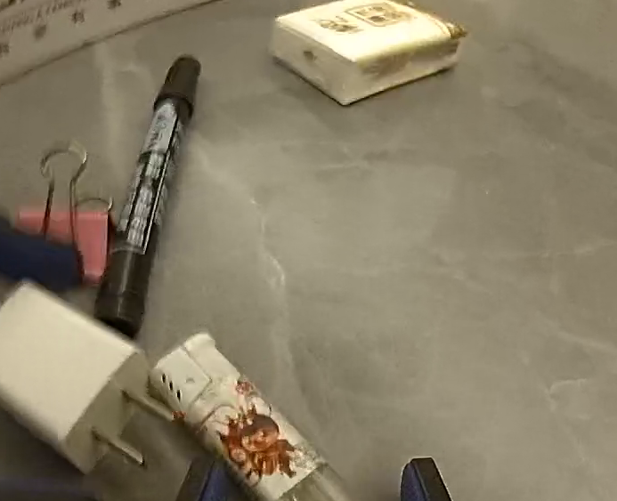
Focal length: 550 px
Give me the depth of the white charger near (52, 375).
11.6 cm
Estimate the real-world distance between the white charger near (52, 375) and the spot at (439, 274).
11.6 cm
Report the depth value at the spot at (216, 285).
16.2 cm
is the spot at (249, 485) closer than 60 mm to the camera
No
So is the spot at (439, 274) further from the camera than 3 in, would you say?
Yes
